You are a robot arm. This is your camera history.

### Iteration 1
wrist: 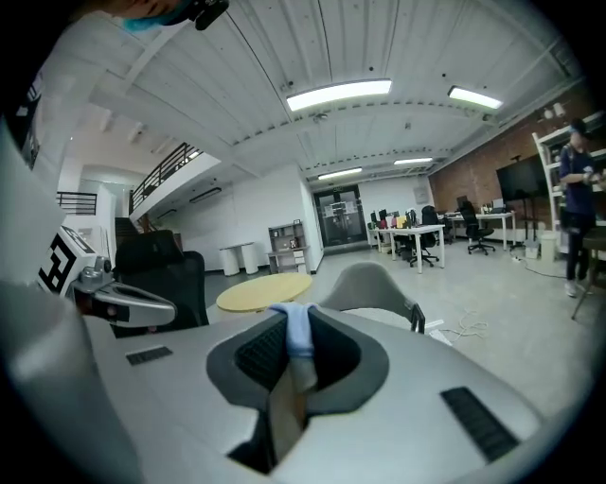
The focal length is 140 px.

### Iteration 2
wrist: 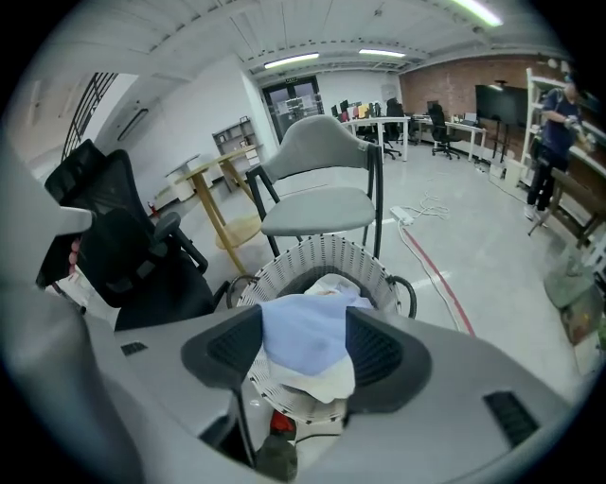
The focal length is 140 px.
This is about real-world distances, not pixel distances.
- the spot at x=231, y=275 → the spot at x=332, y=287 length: 3 feet
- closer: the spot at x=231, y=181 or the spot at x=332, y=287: the spot at x=332, y=287
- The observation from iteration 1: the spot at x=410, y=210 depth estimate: 10 feet
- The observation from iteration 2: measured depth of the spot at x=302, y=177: 8 feet
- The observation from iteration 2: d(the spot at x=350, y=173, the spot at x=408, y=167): 3 feet
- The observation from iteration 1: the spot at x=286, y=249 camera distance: 11 feet
